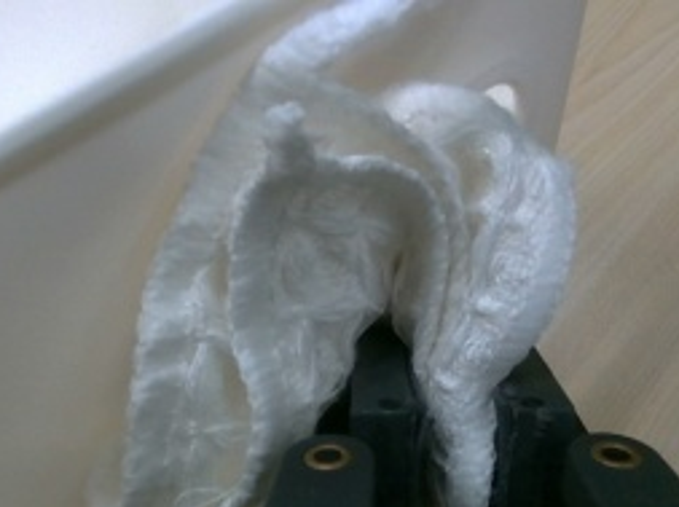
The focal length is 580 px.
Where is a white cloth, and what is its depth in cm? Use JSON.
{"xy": [374, 205], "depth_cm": 8.7}
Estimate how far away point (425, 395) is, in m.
0.09
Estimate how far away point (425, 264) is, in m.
0.09
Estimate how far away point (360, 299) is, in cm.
9.3
